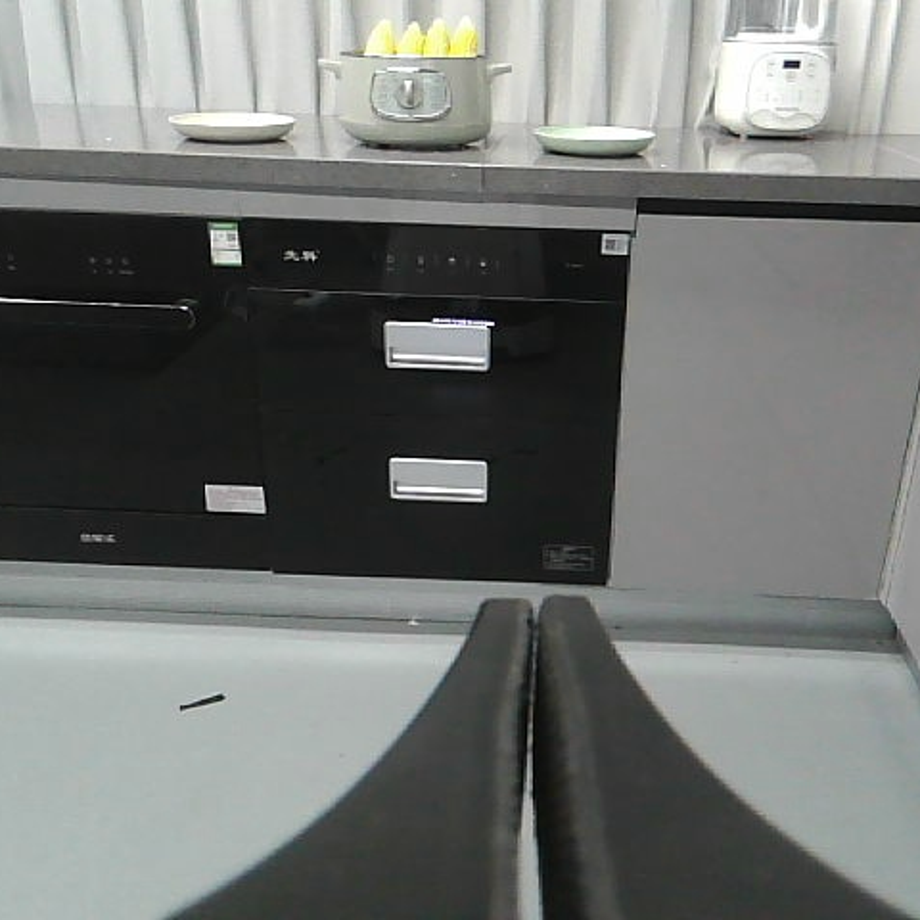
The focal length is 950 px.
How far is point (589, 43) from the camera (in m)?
1.876
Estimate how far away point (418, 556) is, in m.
1.662
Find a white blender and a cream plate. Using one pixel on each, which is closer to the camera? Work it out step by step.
White blender: at (779, 48), depth ≈ 169.4 cm
Cream plate: at (204, 125), depth ≈ 149.7 cm
Comparison: 149.7 < 169.4
Closer to the camera: cream plate
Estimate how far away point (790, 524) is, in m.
1.606
